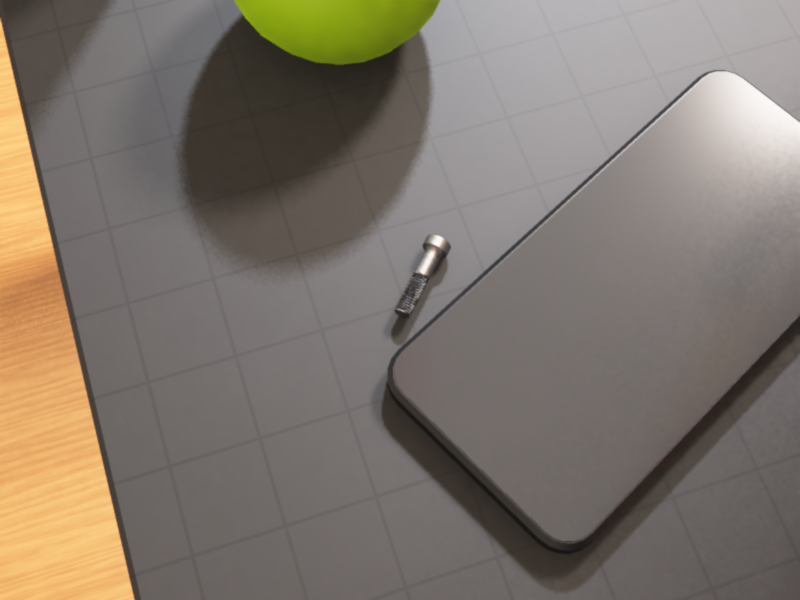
How far does point (543, 252) lie from the point of view of this shot? No need to be exact.

12 inches

How far does point (499, 303) lie from the point of view of this shot? No need to be exact.

12 inches

How far does the phone at pixel (619, 316) lie from the point of view of this shot? No need to be exact.

12 inches

How far does the bolt at pixel (422, 273) lie from the point of view of this shot? No need to be exact.

12 inches

How far does point (340, 334) lie from the point of view of this shot? No need to be exact.

12 inches

